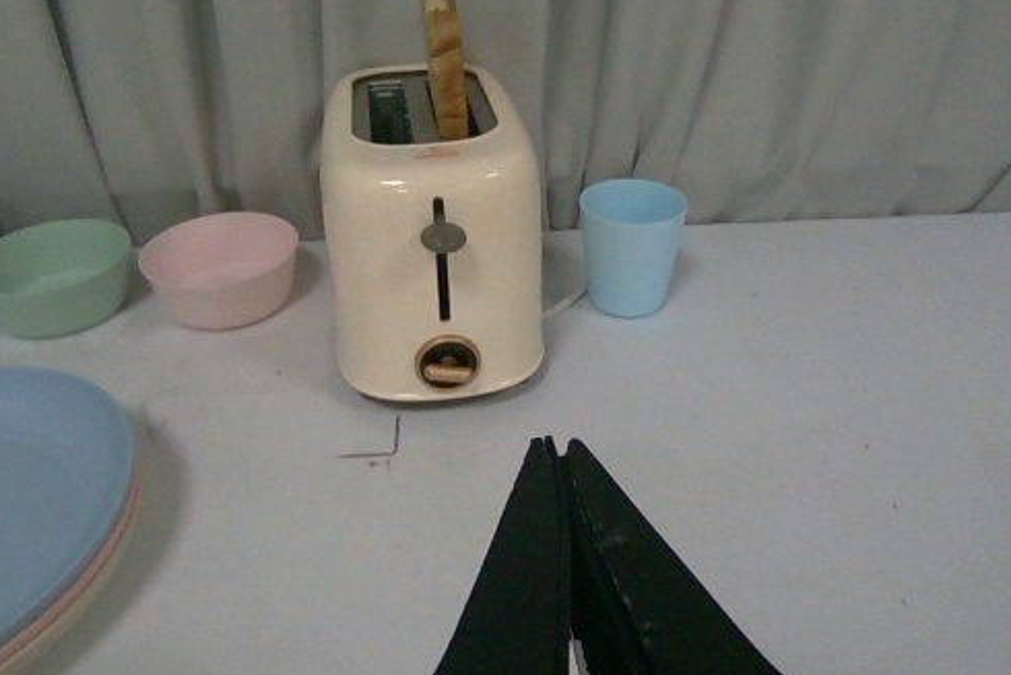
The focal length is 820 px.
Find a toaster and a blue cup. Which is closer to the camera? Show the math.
Toaster: pixel (430, 219), depth ≈ 44.8 cm
Blue cup: pixel (624, 269), depth ≈ 57.6 cm
Depths: 44.8 < 57.6
Answer: toaster
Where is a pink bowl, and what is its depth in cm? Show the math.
Position in the image: (219, 292)
Edges: (141, 271), (294, 271)
Apparent size = 294 - 141 = 153 px
True size ≈ 11.3 cm
Depth = focal length * true size / apparent size = 820 * 11.3 / 153 = 60.6 cm
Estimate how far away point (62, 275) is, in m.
0.663
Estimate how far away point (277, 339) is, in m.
0.592
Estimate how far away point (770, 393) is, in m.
0.526
